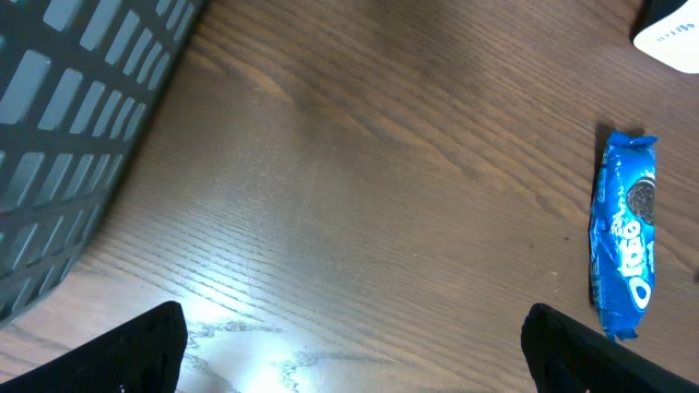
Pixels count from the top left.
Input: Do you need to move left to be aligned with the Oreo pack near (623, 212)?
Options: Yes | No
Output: No
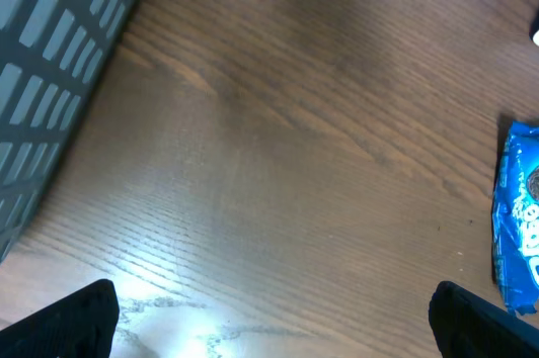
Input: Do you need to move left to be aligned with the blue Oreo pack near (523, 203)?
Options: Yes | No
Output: No
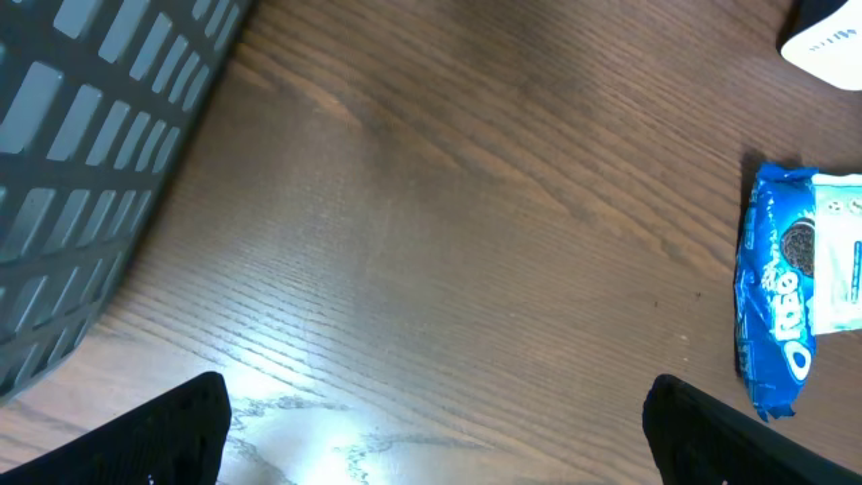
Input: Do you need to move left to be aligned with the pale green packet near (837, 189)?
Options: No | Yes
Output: No
